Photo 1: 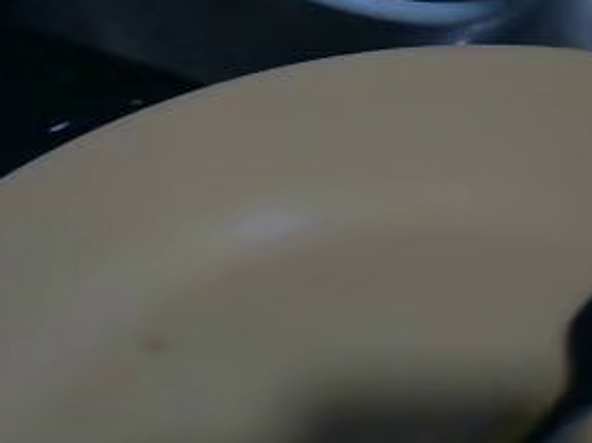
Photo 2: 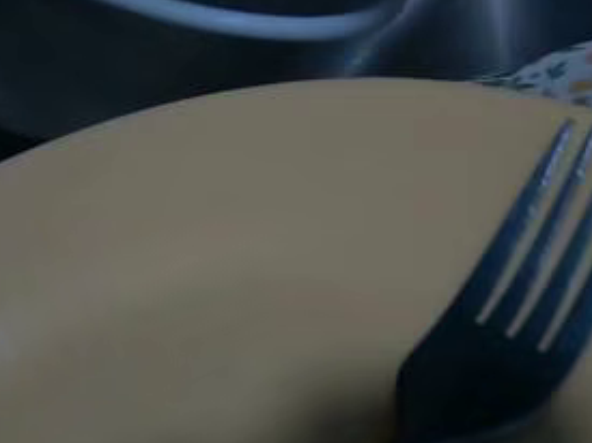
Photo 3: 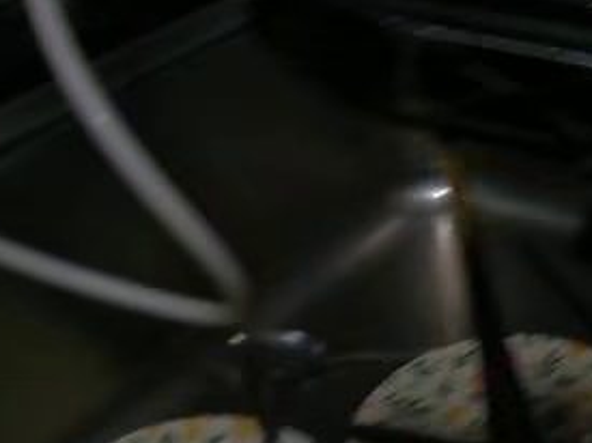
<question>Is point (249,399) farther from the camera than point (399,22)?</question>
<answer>Yep.</answer>
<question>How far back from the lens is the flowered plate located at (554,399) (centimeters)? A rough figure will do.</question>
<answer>~50 cm.</answer>
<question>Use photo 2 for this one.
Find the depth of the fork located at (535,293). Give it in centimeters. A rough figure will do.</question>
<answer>~13 cm.</answer>
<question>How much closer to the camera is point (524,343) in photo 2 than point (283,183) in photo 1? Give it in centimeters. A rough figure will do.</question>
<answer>4 cm.</answer>
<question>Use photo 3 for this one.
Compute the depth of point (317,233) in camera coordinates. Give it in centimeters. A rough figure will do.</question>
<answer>~61 cm.</answer>
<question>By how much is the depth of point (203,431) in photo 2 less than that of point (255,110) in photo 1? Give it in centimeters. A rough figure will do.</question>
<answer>3 cm.</answer>
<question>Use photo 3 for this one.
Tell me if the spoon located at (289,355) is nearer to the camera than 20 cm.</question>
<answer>Nope.</answer>
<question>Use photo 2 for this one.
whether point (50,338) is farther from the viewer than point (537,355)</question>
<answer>Yep.</answer>
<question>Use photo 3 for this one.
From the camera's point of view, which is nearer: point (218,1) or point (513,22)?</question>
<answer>Point (513,22).</answer>
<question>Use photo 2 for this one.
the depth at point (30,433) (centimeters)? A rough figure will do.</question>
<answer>~15 cm.</answer>
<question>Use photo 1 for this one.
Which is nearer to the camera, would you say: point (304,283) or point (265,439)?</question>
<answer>Point (265,439).</answer>
